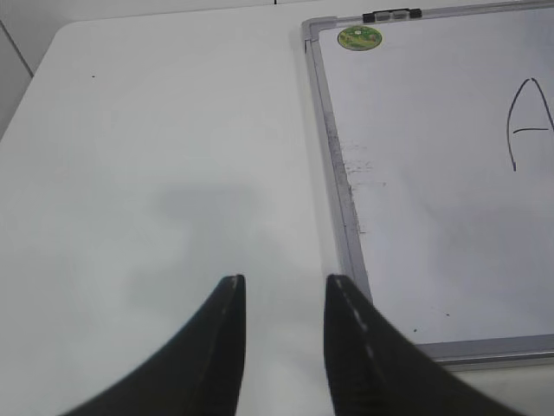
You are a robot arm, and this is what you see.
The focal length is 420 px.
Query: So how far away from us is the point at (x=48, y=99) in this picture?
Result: 513mm.
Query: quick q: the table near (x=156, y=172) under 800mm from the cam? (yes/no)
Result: Yes.
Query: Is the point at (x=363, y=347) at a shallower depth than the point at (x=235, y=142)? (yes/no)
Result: Yes.
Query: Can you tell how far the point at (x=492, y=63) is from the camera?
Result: 484mm.
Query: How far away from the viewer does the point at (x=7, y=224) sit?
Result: 399mm.
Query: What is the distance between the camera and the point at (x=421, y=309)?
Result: 317mm.
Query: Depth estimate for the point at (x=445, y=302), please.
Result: 319mm.
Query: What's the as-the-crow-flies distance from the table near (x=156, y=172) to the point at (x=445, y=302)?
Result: 288mm.
